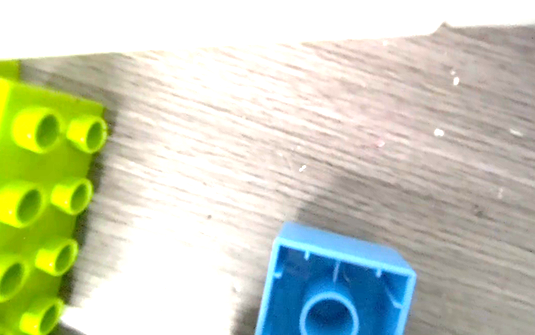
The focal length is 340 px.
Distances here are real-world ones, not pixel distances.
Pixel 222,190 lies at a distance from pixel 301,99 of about 33 mm.
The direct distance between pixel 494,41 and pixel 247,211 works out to 83 mm.
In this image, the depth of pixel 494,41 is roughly 88 mm.
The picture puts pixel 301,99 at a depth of 97 mm.
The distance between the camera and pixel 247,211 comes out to 101 mm.
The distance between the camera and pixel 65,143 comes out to 93 mm.
